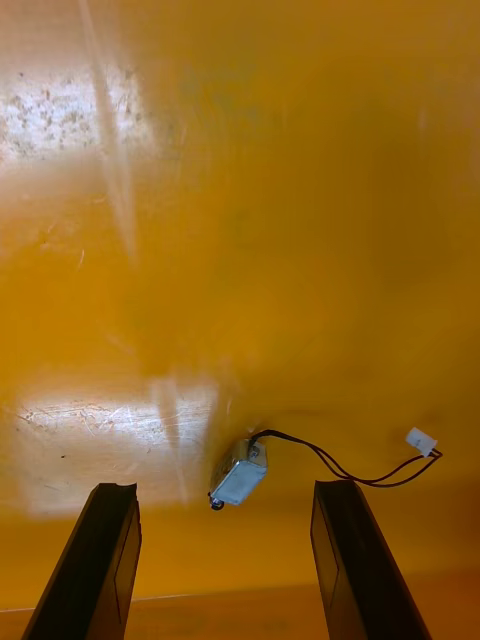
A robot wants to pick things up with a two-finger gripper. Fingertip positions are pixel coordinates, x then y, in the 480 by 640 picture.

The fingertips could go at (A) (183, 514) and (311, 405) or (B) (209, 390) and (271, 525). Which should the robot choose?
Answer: B

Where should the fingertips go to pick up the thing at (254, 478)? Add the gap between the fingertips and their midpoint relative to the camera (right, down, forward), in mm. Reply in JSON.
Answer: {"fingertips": [[188, 457], [273, 491]], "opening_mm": 34, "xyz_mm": [1, 57, 136]}

